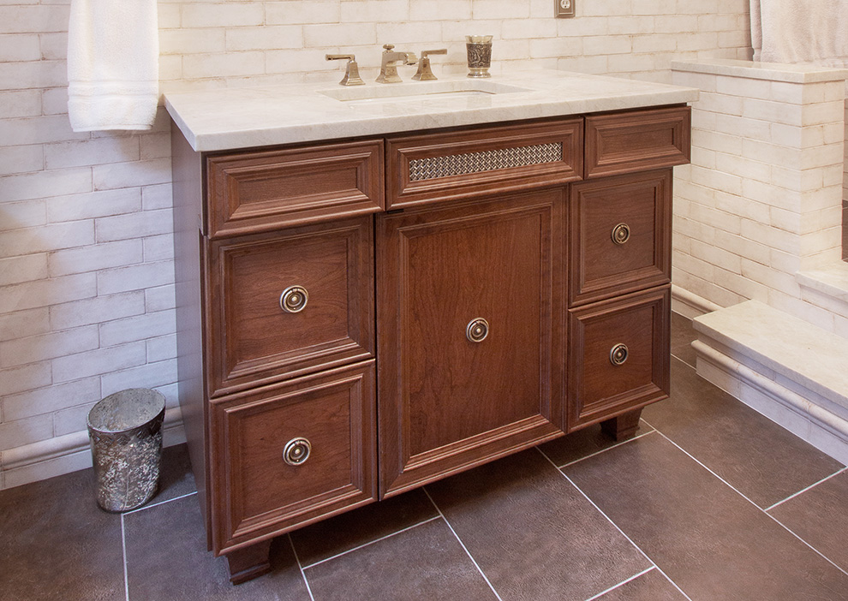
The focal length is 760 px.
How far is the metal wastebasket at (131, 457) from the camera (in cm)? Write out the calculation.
Edge pixels: (126, 389), (126, 511)
Real size ≈ 31.8 cm
Size in pixels = 511 - 389 = 122 px
Depth = focal length · real size / size in pixels = 760 · 31.8 / 122 = 198.1 cm
